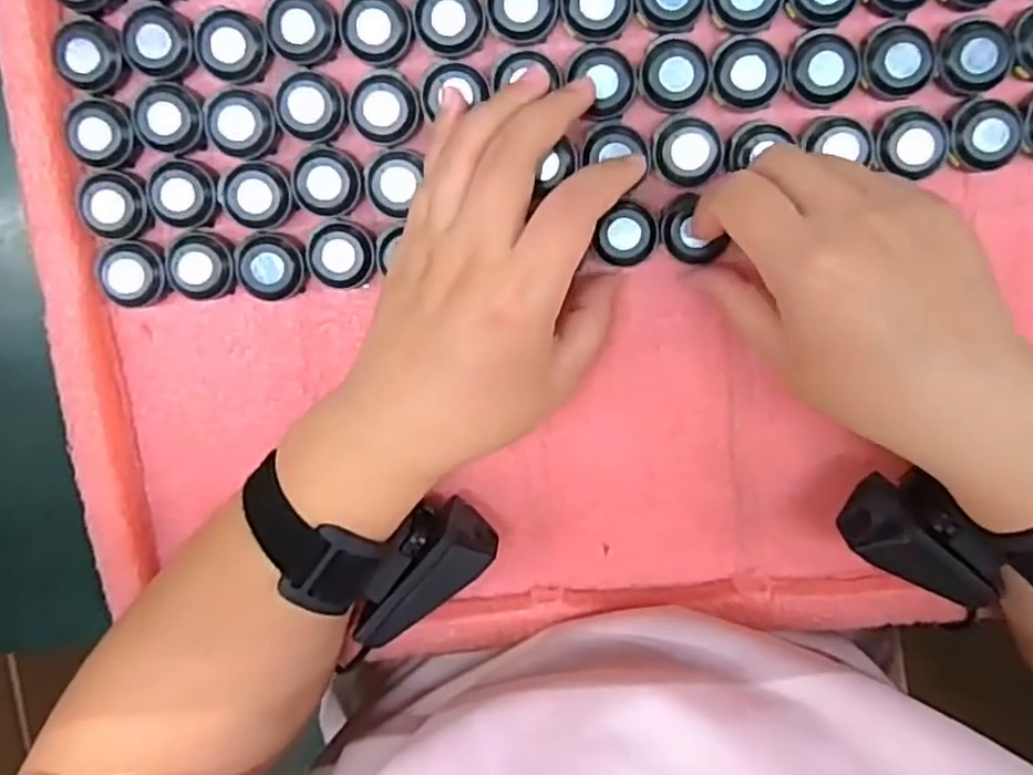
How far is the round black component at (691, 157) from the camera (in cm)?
30.5
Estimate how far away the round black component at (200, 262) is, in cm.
32.0
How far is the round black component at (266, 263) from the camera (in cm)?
31.8
